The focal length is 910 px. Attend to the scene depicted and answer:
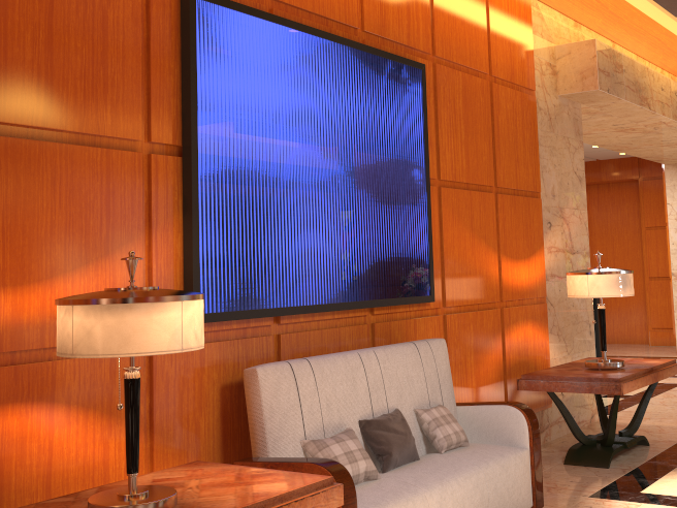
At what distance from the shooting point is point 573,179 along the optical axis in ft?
25.1

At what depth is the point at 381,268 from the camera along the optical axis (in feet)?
16.6

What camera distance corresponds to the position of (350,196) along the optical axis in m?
4.85

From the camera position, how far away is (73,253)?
138 inches

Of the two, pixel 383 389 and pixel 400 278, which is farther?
pixel 400 278

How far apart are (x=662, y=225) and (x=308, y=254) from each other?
1112cm

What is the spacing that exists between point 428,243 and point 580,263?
2673 millimetres

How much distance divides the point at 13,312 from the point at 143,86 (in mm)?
1093

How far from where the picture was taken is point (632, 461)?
6.19 m

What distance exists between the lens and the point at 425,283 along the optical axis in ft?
17.9

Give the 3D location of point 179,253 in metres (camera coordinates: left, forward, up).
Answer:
(0.67, 3.92, 0.01)

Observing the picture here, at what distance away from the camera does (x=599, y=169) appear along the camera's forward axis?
48.9 feet

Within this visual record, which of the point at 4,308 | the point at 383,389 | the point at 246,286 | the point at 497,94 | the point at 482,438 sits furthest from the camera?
the point at 497,94

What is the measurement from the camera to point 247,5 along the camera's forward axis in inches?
167

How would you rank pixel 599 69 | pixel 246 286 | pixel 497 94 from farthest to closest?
1. pixel 599 69
2. pixel 497 94
3. pixel 246 286

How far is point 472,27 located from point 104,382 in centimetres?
377

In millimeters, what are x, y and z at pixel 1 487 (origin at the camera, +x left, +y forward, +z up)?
(1138, 3240, -786)

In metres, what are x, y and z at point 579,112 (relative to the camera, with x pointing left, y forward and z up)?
(-2.11, 7.86, 1.24)

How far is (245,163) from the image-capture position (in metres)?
4.20

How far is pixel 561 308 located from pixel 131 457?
16.5 ft

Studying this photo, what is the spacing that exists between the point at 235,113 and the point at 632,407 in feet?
18.8

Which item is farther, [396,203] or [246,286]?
[396,203]

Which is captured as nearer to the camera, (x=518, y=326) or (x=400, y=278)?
(x=400, y=278)
